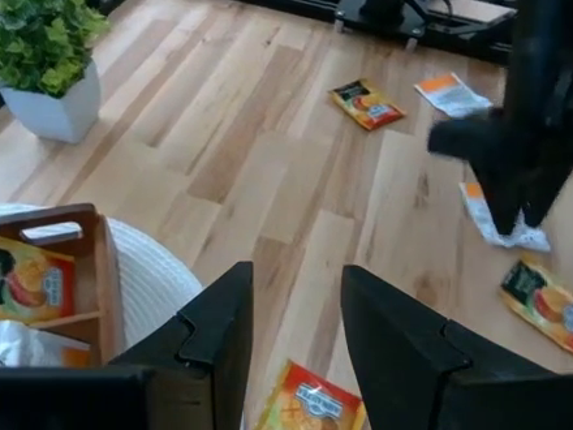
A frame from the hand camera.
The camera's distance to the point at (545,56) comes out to 28.4cm.
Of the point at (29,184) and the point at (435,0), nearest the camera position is the point at (29,184).
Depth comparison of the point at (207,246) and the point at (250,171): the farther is the point at (250,171).
